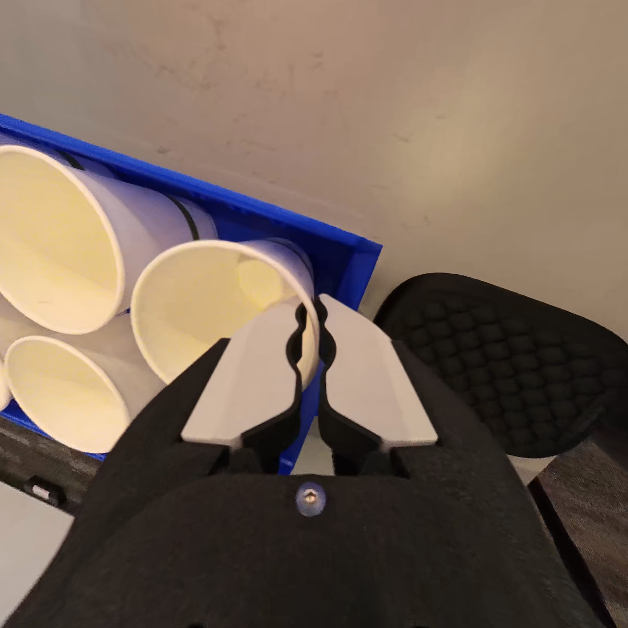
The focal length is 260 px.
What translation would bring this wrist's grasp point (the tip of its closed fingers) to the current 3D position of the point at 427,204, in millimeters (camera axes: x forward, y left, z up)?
(43, -82, 70)

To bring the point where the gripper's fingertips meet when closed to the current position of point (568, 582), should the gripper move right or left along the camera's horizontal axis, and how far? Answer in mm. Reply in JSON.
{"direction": "right", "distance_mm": 43}

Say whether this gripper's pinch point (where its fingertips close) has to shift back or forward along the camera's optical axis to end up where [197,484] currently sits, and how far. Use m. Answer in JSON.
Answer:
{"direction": "back", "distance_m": 0.093}

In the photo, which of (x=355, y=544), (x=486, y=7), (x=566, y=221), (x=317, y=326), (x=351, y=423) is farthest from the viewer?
(x=566, y=221)

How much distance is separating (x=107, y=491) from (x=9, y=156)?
15.3 cm

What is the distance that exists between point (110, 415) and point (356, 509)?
211 millimetres

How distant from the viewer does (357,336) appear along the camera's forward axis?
9.9 cm

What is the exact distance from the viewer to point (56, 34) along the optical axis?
0.20m

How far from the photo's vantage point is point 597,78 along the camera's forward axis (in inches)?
5.82

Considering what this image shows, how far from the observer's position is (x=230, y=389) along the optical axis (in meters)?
0.08

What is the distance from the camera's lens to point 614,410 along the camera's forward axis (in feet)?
0.63

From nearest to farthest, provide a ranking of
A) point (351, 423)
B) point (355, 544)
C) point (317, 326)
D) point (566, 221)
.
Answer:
point (355, 544), point (351, 423), point (317, 326), point (566, 221)

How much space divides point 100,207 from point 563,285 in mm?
281

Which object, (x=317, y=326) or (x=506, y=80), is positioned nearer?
(x=317, y=326)

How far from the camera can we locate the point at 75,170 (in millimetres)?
116

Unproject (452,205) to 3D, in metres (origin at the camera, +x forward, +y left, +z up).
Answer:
(0.184, -0.097, 0.076)

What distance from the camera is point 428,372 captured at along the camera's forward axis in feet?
0.27

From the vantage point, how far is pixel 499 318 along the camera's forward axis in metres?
0.19

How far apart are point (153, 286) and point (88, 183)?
53 millimetres

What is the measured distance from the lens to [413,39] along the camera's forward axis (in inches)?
6.23

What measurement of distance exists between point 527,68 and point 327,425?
0.23 meters

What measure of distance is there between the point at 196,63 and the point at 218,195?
0.496 feet

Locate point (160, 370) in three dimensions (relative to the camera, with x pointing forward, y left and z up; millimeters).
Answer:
(135, 79, -29)

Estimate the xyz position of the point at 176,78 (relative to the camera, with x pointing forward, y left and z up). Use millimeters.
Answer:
(191, 100, 171)

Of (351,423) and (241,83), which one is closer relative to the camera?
(351,423)

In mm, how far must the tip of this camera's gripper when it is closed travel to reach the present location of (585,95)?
196
